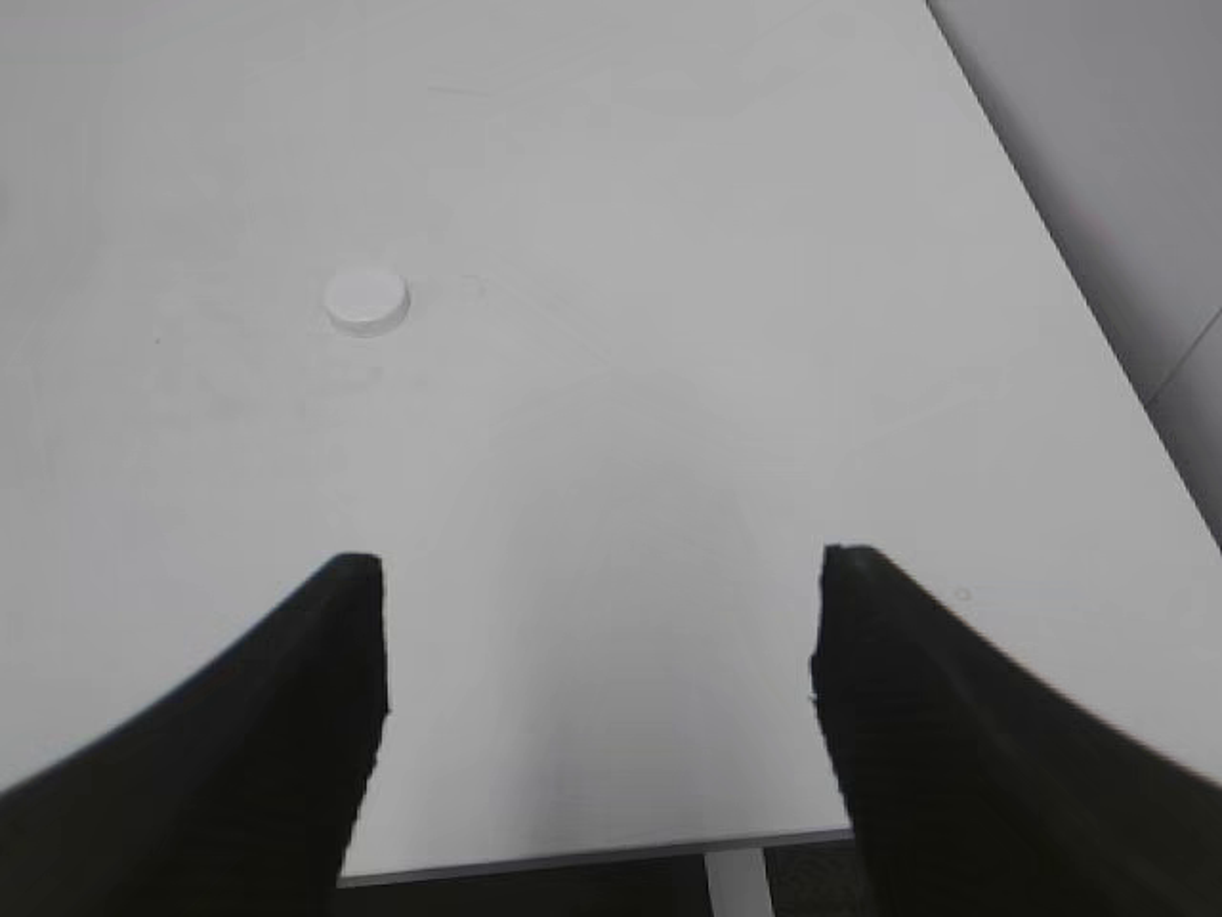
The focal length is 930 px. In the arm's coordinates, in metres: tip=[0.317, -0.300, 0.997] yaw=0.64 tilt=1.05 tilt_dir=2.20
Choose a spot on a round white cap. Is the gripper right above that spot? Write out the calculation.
Round white cap: pixel (367, 300)
Where the gripper would land: (577, 905)
Offset right in the picture: about -0.100 m
Offset up in the picture: about 0.253 m
Picture right, in the arm's axes = (cos(yaw), sin(yaw)) = (cos(0.64), sin(0.64)) = (0.802, 0.597)
Picture up, in the arm's axes = (-sin(yaw), cos(yaw)) = (-0.597, 0.802)
Move = offset right * picture right + offset up * picture up = -0.100 * (0.802, 0.597) + 0.253 * (-0.597, 0.802) = (-0.231, 0.143) m
Goal = tip + move = (0.317, -0.300) + (-0.231, 0.143) = (0.086, -0.157) m
Distance to move = sqrt((-0.231)^2 + 0.143^2) = 0.272 m
Lined up (within 0.02 m)? 0.272 >= 0.02, so no
